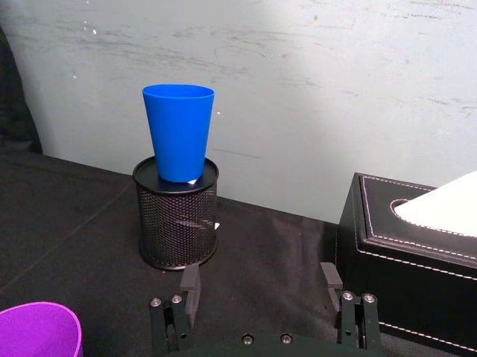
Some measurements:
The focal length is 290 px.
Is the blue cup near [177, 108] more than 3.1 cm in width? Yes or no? yes
